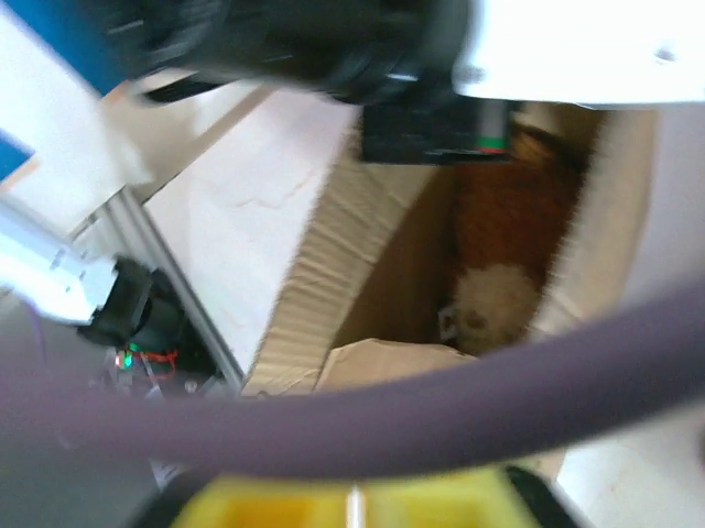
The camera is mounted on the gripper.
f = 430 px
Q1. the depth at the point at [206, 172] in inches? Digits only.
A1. 26.1

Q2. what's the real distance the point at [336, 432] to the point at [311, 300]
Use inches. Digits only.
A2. 7.0

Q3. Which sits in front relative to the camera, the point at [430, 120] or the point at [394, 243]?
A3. point at [430, 120]

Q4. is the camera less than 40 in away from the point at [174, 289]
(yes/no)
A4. Yes.

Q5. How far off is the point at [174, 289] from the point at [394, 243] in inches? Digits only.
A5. 15.0

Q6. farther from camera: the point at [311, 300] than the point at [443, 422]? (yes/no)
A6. Yes.

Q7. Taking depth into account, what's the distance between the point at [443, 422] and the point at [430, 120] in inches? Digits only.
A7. 5.3

